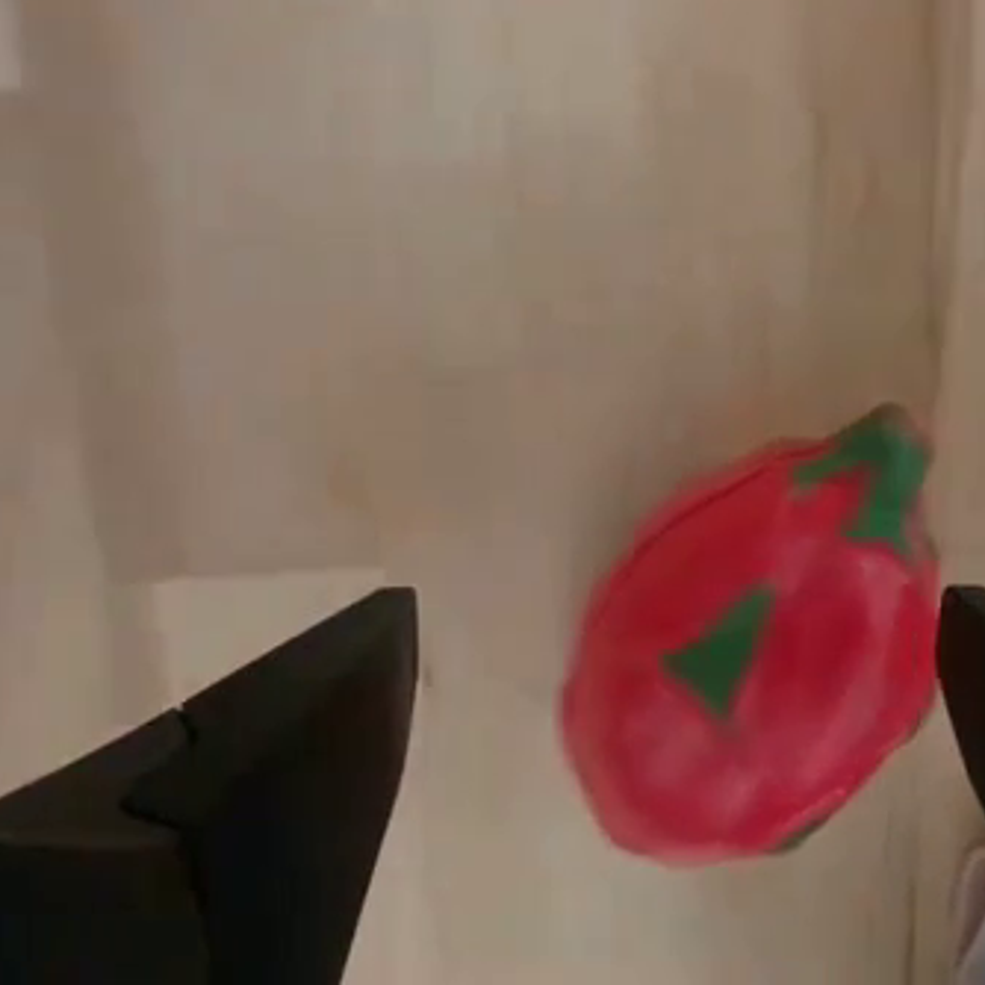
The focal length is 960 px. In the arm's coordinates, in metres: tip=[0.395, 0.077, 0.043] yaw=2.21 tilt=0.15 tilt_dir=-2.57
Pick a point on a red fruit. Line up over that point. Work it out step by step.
Red fruit: at (750, 685)
Going straight down, the gripper lands at: (683, 562)
Gap right in the image ≈ 0.008 m
Gap up in the image ≈ -0.014 m
Image right, in the arm's axes = (cos(yaw), sin(yaw)) = (cos(2.21), sin(2.21)) = (-0.597, 0.803)
Image up, in the arm's axes = (-sin(yaw), cos(yaw)) = (-0.803, -0.597)
Move = gap right · image right + gap up · image up = 0.008 · (-0.597, 0.803) + (-0.014) · (-0.803, -0.597) = (0.006, 0.015) m
Target = tip + move = (0.395, 0.077) + (0.006, 0.015) = (0.401, 0.092) m
Length of the move = √(0.006² + 0.015²) = 0.016 m
Lined up to begin with (within 0.02 m)? 0.016 < 0.02, so yes
